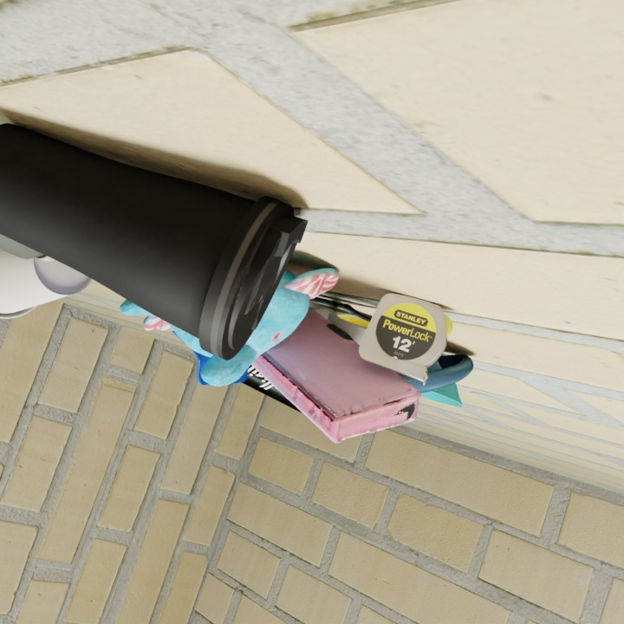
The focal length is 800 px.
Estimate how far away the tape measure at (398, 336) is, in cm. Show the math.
Endpoints: (369, 321), (445, 350)
Actual size ≈ 6.7 cm
Size in pixels = √((445 - 369)² + (350 - 321)²) = 81 px
Distance = focal length × actual size / size in pixels = 800 × 6.7 / 81 = 66.2 cm
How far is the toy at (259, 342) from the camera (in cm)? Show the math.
Endpoints: (120, 312), (337, 271)
Actual size ≈ 18.0 cm
Size in pixels = √((337 - 120)² + (312 - 271)²) = 221 px
Distance = focal length × actual size / size in pixels = 800 × 18.0 / 221 = 65.2 cm
